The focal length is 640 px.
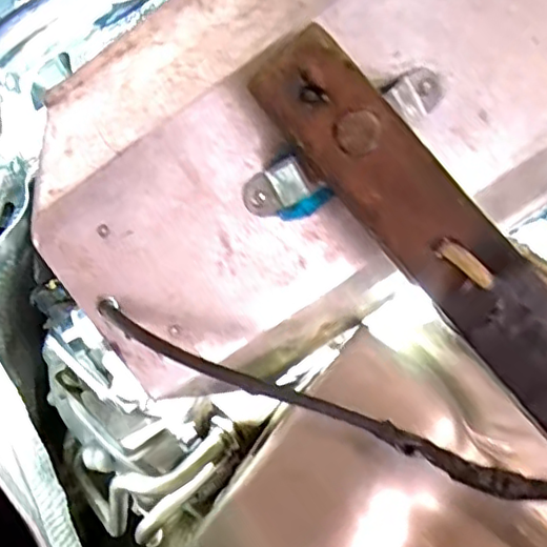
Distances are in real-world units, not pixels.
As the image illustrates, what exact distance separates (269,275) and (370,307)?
2.58 inches

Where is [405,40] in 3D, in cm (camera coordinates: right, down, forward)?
(4.6, -8.5, 26.0)

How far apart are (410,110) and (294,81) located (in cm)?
5.3

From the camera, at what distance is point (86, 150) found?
24.9 cm

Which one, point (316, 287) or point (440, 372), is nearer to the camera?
point (316, 287)

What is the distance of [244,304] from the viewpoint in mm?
265

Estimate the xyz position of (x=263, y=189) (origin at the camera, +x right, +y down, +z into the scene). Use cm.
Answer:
(-0.5, -3.2, 25.8)

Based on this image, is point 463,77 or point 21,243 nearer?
point 463,77

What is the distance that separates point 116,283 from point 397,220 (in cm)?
10.6

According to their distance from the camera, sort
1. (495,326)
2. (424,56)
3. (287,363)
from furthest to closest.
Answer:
(287,363)
(424,56)
(495,326)

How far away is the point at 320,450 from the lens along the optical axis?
26.5 centimetres

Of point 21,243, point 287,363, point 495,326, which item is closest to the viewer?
point 495,326

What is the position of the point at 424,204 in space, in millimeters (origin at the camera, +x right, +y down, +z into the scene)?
(48, -22, 230)

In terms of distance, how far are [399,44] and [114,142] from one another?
0.368 feet

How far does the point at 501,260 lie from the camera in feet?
0.74

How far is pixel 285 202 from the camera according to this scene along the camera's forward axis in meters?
0.26

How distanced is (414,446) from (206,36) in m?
0.17

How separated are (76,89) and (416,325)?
0.642 ft

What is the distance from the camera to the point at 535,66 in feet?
0.89

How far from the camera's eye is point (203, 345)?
0.862 feet

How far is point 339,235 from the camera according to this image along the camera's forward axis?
266 mm

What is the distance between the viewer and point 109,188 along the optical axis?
24.4cm
